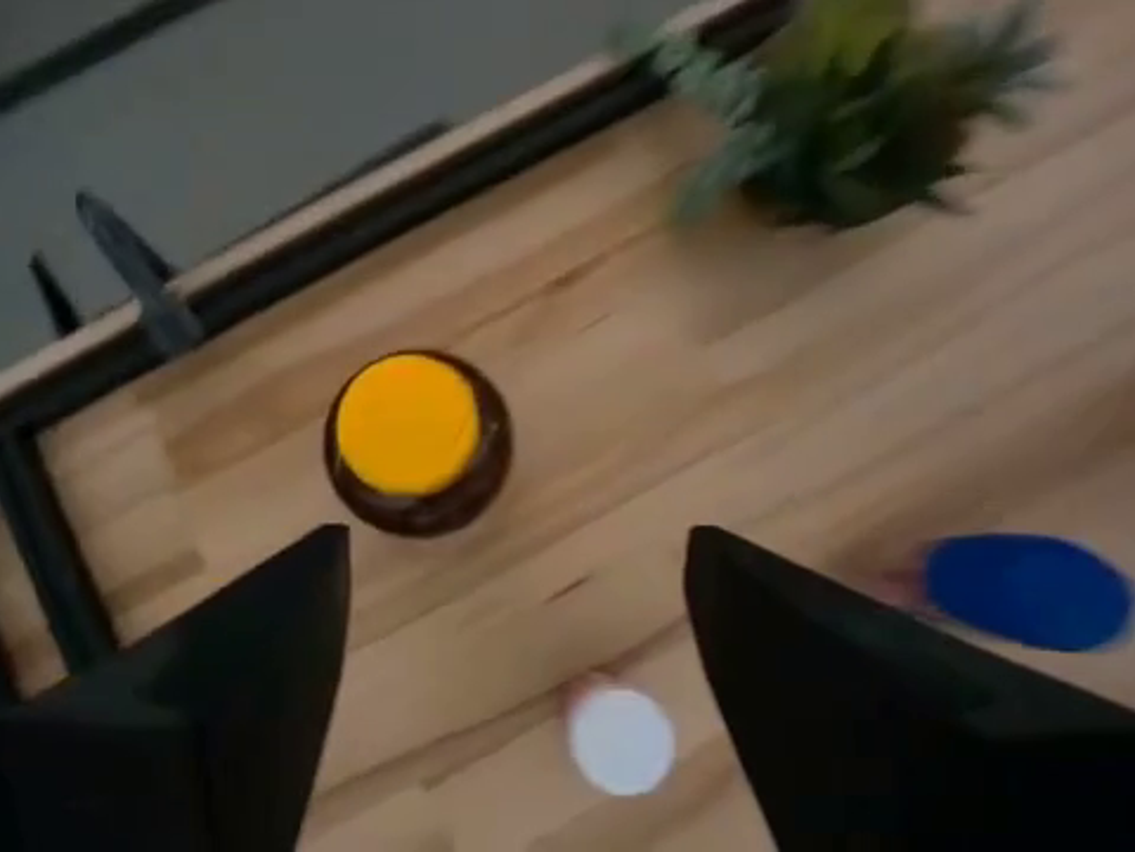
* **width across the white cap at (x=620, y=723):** 3.8 cm
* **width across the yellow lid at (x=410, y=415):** 4.8 cm
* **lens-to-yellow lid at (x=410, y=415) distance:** 24.9 cm
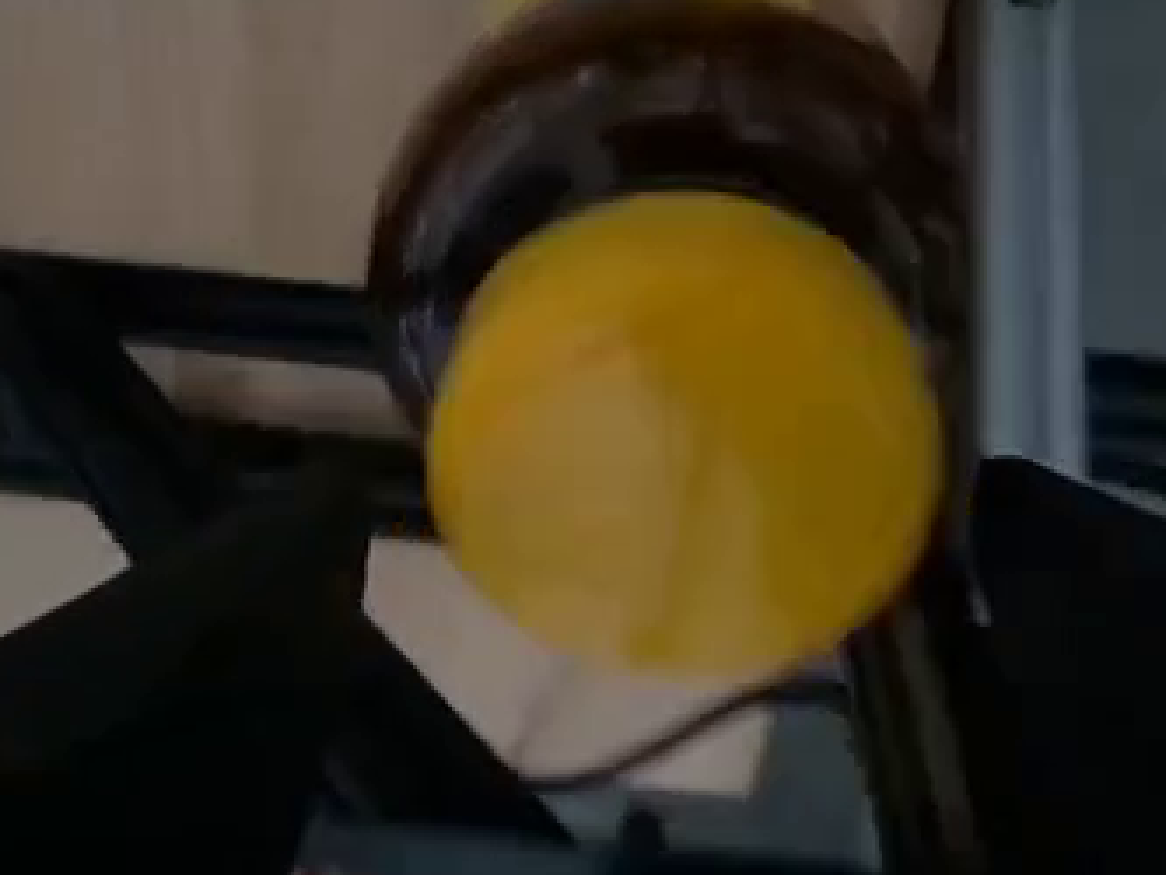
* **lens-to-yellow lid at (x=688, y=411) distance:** 9.6 cm
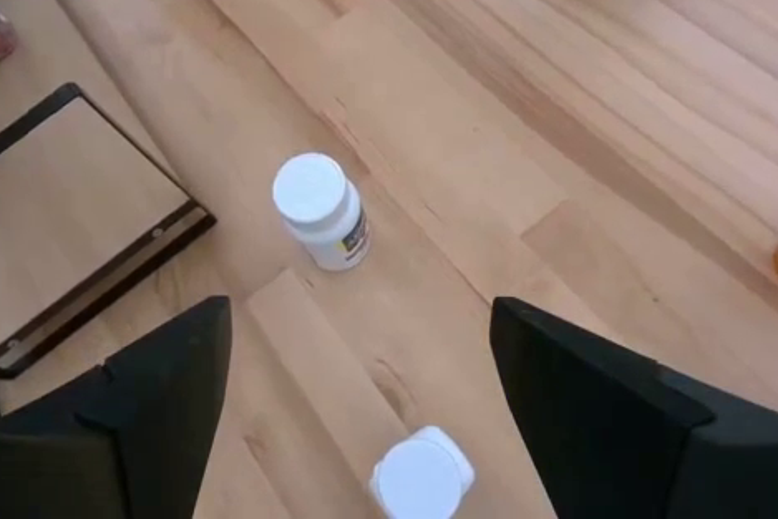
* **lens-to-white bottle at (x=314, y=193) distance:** 30.9 cm
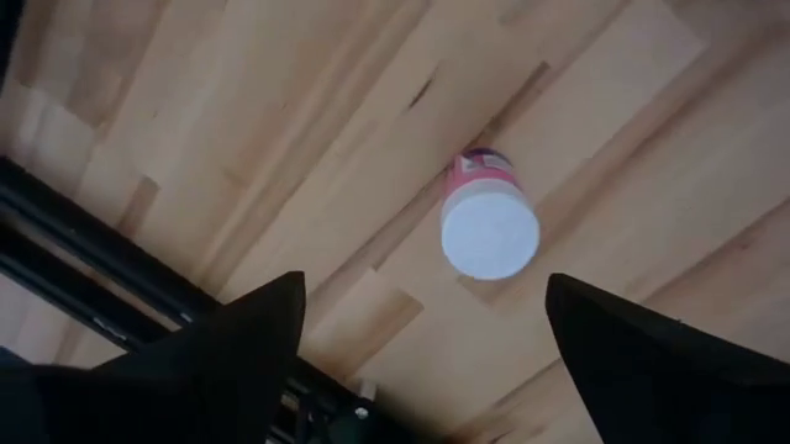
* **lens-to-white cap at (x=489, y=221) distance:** 15.2 cm
